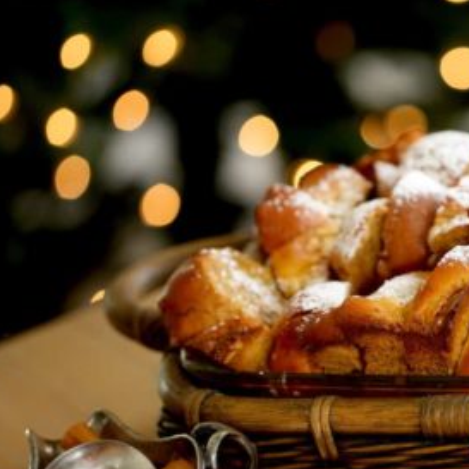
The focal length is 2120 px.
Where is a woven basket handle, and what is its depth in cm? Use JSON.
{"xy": [143, 289], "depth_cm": 96.0}
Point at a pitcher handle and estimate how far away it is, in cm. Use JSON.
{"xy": [213, 452], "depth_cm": 82.1}
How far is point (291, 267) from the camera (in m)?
0.907
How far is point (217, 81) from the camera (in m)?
1.265
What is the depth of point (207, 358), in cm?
87.0
